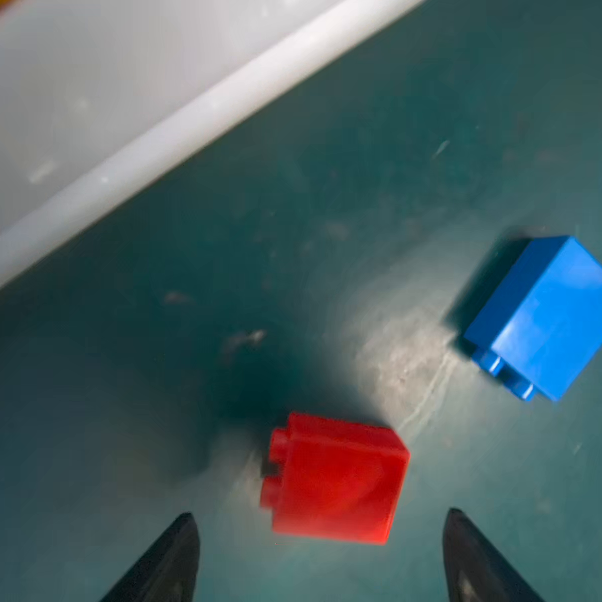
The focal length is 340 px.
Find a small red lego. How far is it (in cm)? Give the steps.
Location: (333, 490)
Edge pixels: (279, 471), (400, 491)
Span in pixels = sqrt((400 - 279)^2 + (491 - 471)^2) = 123 px
Actual span: about 3.8 cm
Depth = focal length * actual span / span in pixels = 340 * 3.8 / 123 = 10.5 cm
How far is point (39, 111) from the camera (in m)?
0.087
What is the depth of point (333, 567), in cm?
13.0
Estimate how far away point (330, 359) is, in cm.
11.3
